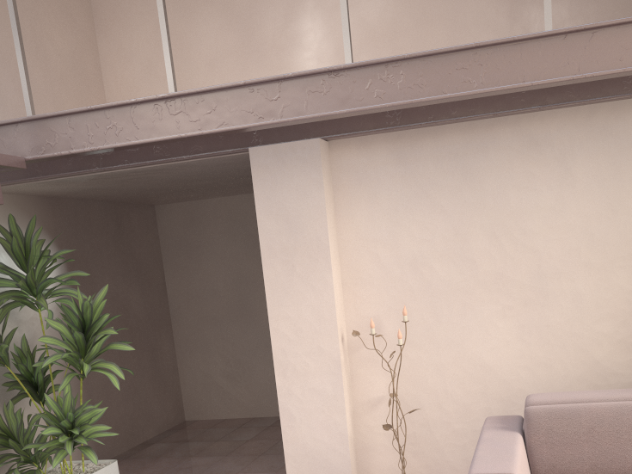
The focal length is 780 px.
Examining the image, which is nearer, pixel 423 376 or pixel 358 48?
pixel 423 376

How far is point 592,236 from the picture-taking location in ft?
13.6

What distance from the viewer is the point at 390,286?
4437 millimetres

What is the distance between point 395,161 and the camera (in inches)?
175

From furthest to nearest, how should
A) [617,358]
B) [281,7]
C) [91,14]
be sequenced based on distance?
[91,14]
[281,7]
[617,358]

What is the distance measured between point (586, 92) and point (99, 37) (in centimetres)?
426

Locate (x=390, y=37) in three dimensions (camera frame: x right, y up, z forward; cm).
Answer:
(56, 142, 629)

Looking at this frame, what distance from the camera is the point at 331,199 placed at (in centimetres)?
448

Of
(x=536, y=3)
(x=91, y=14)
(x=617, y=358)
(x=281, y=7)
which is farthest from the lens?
(x=91, y=14)

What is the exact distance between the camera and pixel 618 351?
161 inches

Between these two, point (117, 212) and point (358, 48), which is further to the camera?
point (117, 212)

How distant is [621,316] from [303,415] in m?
1.82

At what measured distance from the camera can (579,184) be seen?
417cm

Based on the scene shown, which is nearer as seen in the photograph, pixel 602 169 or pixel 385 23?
pixel 602 169

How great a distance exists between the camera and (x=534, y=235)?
423cm

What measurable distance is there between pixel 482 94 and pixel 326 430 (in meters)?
1.96

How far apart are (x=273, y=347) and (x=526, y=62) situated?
1965 mm

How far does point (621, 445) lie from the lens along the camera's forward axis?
307cm

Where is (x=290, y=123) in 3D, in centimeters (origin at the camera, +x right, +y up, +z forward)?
(-12, 50, 387)

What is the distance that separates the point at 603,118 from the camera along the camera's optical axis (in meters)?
4.14

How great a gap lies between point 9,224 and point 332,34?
2.85m

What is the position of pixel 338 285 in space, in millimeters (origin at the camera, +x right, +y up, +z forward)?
(125, -269, 4439)

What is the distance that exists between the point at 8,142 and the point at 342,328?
77.8 inches
